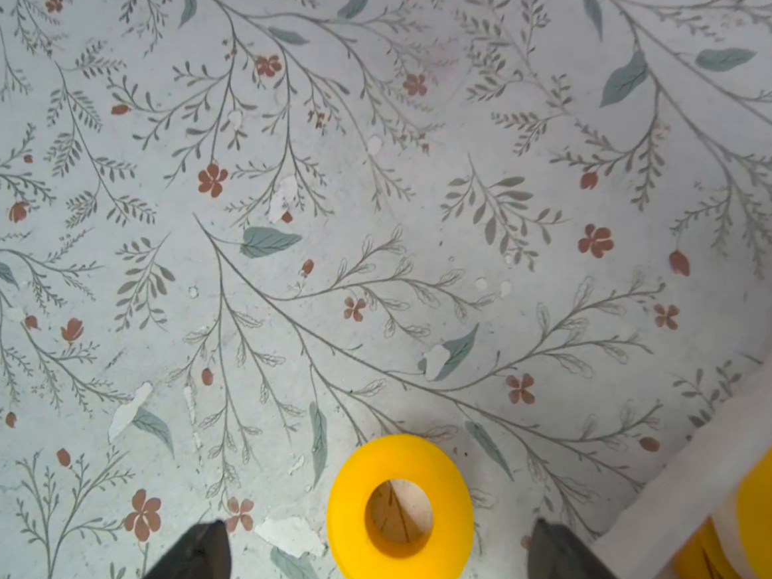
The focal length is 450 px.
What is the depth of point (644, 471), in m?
0.20
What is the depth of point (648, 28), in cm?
25.6
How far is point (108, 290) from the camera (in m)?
0.24
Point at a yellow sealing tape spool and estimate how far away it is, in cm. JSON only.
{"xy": [402, 574], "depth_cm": 17.1}
